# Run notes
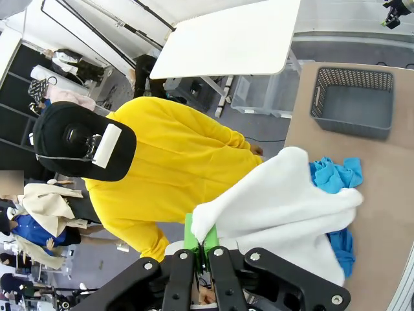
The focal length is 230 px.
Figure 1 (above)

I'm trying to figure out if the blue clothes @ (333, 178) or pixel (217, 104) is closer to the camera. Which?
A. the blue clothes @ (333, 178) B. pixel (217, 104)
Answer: A
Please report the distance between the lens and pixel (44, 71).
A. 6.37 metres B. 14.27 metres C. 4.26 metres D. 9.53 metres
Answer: C
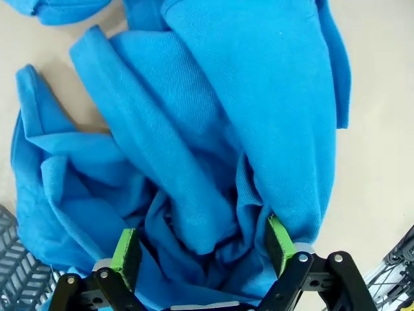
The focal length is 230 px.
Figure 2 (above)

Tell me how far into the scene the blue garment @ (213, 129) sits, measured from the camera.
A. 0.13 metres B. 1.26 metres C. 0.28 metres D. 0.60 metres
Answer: A
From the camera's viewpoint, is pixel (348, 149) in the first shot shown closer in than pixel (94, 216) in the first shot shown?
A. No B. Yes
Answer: B
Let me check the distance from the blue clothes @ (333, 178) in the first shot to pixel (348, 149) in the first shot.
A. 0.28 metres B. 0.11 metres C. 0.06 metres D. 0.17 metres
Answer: D
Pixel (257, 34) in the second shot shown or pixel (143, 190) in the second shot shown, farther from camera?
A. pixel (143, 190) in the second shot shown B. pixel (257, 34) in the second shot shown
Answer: A
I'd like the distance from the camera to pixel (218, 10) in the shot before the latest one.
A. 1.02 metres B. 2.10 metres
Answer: B
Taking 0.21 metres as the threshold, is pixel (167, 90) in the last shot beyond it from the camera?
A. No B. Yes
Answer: A
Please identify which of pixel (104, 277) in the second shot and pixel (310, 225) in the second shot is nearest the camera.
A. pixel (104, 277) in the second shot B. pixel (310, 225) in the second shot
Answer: A
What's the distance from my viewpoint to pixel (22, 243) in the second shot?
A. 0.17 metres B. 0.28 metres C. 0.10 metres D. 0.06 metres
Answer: A
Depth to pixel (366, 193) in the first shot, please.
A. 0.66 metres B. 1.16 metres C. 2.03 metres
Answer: A
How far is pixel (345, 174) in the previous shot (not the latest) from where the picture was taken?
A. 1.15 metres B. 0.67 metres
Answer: B
